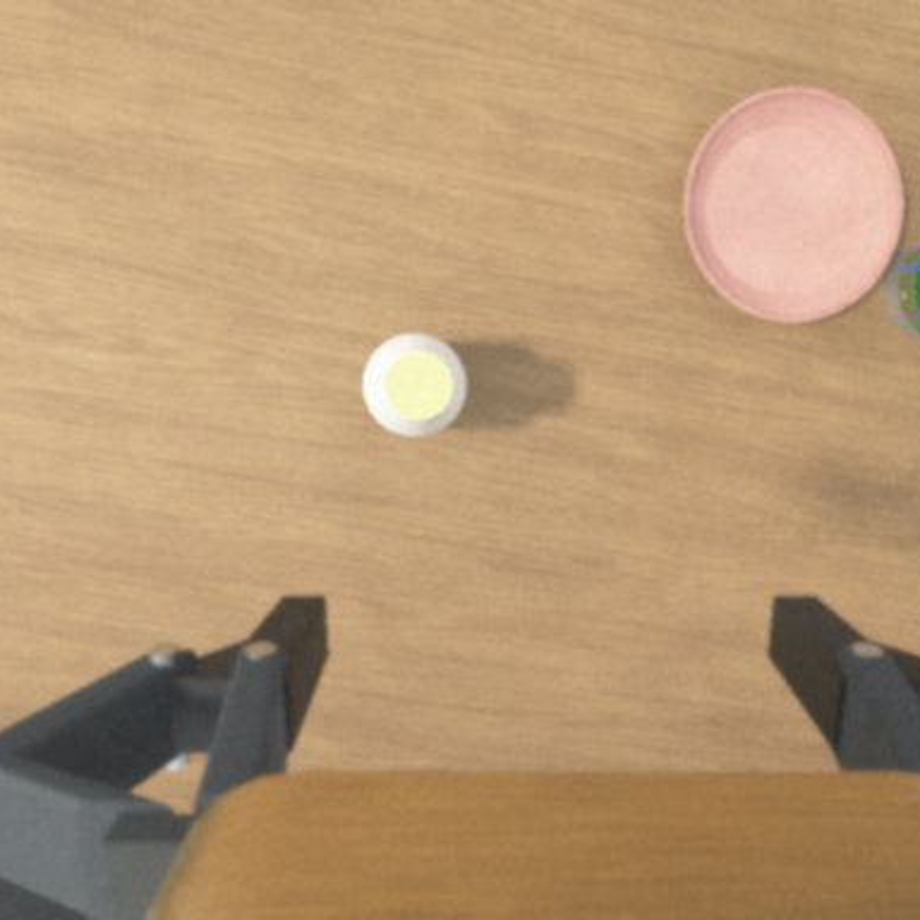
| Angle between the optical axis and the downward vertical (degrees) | 7 |
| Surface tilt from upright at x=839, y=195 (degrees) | 90 |
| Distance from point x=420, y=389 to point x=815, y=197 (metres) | 0.29 |
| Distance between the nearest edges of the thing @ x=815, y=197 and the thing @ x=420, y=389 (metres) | 0.15 |
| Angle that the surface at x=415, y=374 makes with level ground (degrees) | 0 |
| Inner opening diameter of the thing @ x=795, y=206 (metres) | 0.13 |
